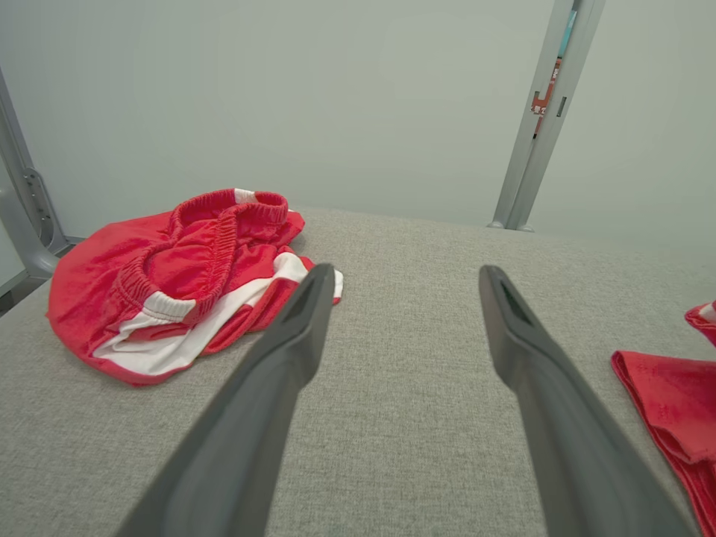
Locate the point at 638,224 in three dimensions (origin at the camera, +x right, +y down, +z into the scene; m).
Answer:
(0.589, -0.093, 0.701)

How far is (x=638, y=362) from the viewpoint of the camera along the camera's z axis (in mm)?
238

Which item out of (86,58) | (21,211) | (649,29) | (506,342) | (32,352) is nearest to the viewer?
(506,342)

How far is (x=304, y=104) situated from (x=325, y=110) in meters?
0.038

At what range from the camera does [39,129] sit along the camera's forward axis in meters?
0.737

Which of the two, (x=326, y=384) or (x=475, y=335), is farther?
(x=475, y=335)

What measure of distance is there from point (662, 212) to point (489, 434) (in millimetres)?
758

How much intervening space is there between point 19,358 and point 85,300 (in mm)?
68

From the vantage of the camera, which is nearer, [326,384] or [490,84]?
[326,384]

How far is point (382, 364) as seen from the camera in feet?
0.804

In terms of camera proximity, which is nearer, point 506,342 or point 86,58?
point 506,342

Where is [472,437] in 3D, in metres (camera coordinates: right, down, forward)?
(0.066, 0.097, 0.206)

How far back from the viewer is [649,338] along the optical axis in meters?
0.274

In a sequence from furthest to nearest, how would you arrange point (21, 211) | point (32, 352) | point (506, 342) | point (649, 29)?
1. point (21, 211)
2. point (649, 29)
3. point (32, 352)
4. point (506, 342)

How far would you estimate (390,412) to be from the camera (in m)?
0.218

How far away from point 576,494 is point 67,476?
234 mm

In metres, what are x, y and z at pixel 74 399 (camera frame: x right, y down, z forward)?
(-0.164, 0.076, 0.224)

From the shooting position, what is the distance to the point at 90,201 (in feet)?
2.679

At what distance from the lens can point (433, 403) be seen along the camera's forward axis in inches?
8.75

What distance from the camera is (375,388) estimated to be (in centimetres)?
23.1

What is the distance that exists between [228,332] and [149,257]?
6.9cm

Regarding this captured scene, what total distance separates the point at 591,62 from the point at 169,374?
2.395 ft

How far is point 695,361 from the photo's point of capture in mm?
233
